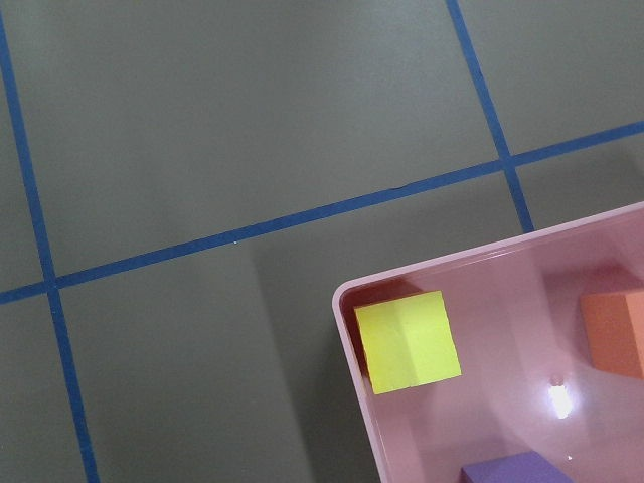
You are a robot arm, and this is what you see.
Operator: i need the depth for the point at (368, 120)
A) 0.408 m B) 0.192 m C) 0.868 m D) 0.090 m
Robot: A
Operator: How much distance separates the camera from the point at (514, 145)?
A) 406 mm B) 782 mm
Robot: A
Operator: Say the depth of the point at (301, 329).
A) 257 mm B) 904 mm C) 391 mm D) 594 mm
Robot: C
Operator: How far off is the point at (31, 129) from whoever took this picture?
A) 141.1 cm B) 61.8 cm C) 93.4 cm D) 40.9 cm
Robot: D
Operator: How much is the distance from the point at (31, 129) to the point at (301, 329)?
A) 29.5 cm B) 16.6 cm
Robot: A
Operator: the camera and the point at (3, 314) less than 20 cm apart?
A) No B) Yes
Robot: A
